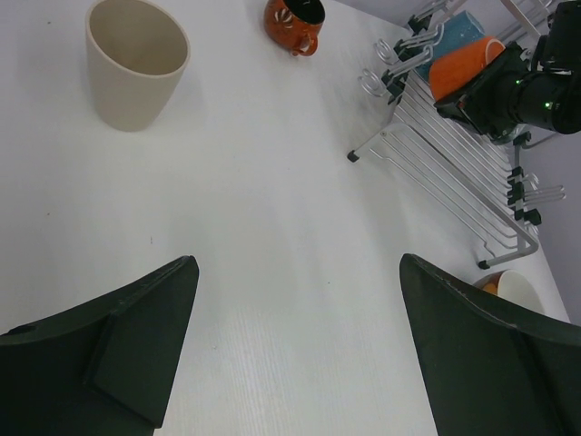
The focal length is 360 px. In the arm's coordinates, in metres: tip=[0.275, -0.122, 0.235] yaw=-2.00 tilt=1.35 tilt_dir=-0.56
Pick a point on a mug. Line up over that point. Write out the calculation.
Mug: pixel (293, 22)
Going straight down, the gripper lands at: (178, 329)
Gap right in the picture: about 0.077 m
Gap up in the picture: about 0.389 m
Picture right, in the arm's axes = (cos(yaw), sin(yaw)) = (cos(-2.00), sin(-2.00)) = (-0.416, -0.909)
Picture up, in the arm's axes = (-sin(yaw), cos(yaw)) = (0.909, -0.416)
Move = gap right * picture right + gap up * picture up = 0.077 * (-0.416, -0.909) + 0.389 * (0.909, -0.416) = (0.322, -0.232) m
Goal = tip + move = (0.275, -0.122) + (0.322, -0.232) = (0.597, -0.354) m
Distance to move = sqrt(0.322^2 + (-0.232)^2) = 0.397 m
Lined up already (within 0.02 m)? 0.397 >= 0.02, so no
